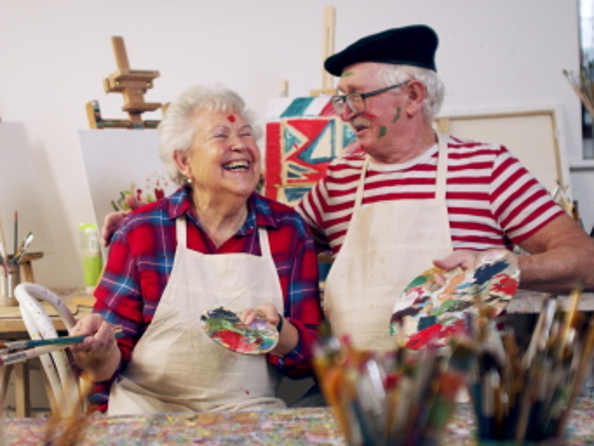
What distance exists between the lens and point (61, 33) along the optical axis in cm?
371

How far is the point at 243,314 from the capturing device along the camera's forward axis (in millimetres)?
2008

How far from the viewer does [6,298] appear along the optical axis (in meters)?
3.16

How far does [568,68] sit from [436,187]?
1457mm

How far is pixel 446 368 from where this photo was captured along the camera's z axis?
0.97m

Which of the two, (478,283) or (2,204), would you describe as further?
(2,204)

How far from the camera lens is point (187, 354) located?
89.4 inches

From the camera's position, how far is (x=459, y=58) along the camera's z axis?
12.0 ft

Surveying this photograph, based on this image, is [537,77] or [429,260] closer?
[429,260]

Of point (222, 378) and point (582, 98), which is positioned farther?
point (582, 98)

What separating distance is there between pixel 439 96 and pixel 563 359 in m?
1.60

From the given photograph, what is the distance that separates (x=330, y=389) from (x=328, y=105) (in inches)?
94.3

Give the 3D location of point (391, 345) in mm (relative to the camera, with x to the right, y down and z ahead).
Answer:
(219, 286, 2334)

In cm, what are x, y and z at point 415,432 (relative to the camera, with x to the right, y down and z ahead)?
(11, 19, 91)

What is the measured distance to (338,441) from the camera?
142cm

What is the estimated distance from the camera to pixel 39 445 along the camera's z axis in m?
1.44

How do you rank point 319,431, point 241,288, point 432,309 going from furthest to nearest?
point 241,288
point 432,309
point 319,431

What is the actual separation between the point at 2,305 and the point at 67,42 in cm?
110

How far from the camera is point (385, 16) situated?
3.67m

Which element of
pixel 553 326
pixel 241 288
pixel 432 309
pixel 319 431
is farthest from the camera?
pixel 241 288

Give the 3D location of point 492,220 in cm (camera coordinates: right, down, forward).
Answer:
(47, -1, 242)

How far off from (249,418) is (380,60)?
1230 millimetres

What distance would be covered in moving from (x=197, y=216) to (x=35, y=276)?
1566 mm
